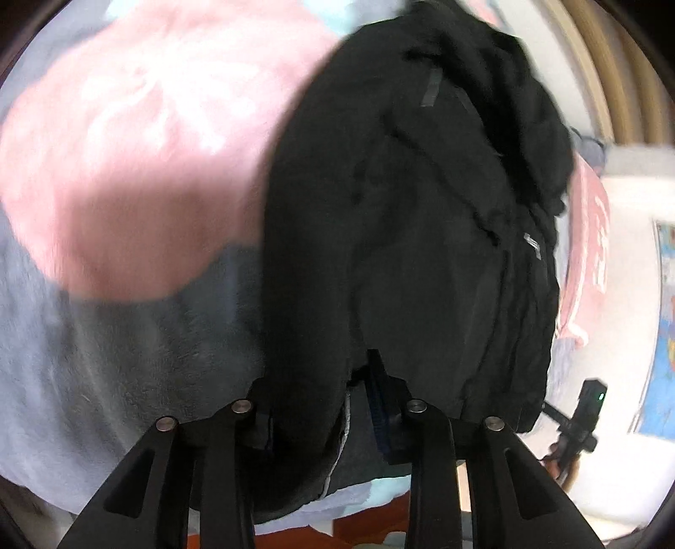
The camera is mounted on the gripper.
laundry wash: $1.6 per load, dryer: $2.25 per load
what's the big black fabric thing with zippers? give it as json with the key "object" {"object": "jacket"}
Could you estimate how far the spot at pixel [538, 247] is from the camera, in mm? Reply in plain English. The spot at pixel [538, 247] sits about 287mm away.
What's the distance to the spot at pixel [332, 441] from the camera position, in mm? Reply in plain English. Looks like 87mm.
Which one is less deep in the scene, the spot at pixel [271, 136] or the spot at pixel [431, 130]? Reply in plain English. Should be the spot at pixel [271, 136].
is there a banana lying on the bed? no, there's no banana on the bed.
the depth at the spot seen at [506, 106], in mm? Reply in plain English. It's about 164mm away.
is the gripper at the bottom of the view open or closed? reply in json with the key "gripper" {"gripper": "open"}
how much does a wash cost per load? a wash costs $1.6 per load.
